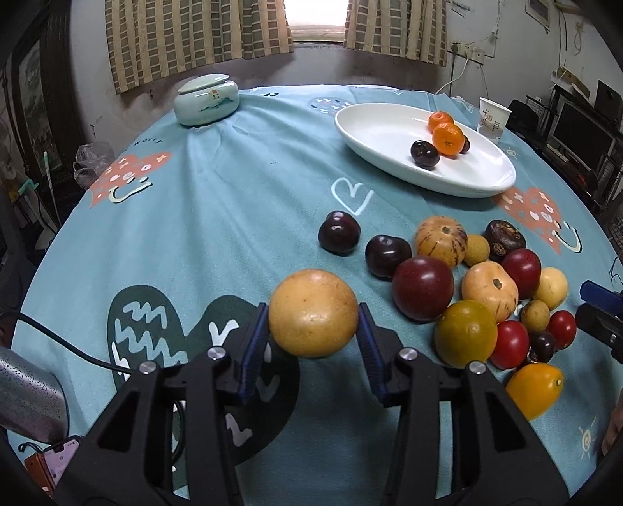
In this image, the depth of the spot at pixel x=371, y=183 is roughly 22.9 centimetres.
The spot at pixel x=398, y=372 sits 7.1 centimetres from the camera.
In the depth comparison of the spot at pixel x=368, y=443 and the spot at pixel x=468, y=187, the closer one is the spot at pixel x=368, y=443.
